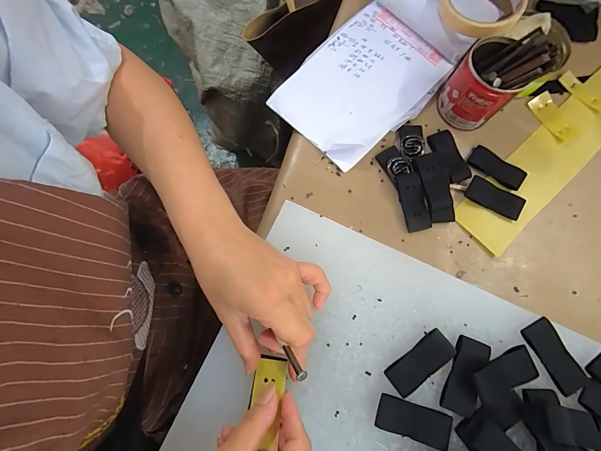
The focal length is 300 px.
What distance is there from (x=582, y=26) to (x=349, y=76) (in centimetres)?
31.6

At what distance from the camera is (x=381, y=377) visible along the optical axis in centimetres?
25.2

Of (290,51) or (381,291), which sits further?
(290,51)

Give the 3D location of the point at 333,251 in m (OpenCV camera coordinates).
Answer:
(0.031, 0.025, 0.275)

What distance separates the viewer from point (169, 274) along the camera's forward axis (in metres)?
0.324

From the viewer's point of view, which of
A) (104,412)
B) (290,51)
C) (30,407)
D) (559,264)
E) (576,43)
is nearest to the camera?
(30,407)

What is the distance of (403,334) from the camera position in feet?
0.858

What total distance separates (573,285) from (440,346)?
182 mm

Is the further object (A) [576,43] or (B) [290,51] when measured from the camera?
(B) [290,51]

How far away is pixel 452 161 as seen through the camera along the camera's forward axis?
332mm

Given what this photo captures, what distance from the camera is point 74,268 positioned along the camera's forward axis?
7.95 inches

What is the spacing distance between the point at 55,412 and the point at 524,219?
17.42 inches

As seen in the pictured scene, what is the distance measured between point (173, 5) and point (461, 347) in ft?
3.151

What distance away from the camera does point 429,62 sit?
0.358 metres

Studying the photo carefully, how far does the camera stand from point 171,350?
308 millimetres

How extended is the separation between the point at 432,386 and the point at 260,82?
735mm

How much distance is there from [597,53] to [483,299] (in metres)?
0.386

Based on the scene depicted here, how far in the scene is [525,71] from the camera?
282 mm

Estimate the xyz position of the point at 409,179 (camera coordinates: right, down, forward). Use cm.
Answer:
(11.7, -4.9, 31.7)

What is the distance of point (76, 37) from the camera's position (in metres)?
0.226

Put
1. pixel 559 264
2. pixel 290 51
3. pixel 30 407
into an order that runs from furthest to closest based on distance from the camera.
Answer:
pixel 290 51 → pixel 559 264 → pixel 30 407

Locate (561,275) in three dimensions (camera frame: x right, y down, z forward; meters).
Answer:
(0.278, 0.053, 0.314)

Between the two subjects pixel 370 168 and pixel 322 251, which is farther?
pixel 370 168
